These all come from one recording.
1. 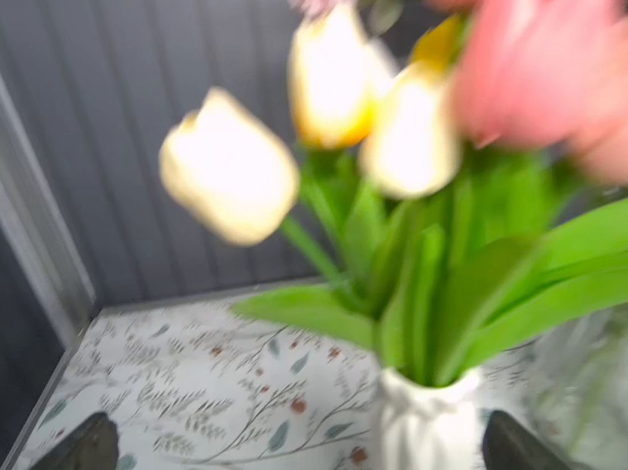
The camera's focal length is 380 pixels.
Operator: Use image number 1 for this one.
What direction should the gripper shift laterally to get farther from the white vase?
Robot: left
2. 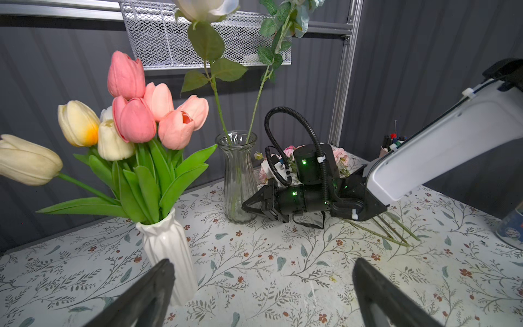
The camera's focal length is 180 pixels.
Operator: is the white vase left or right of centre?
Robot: left
